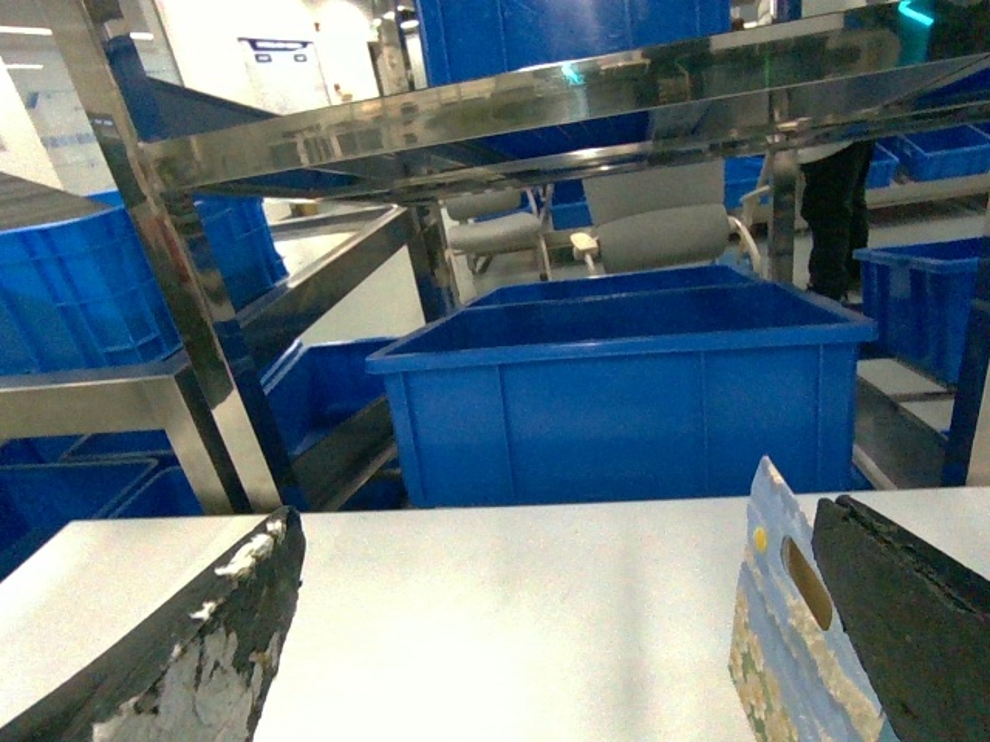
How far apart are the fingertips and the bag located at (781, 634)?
250 mm away.

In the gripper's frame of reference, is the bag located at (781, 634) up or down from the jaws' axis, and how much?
Shift 184 mm down.

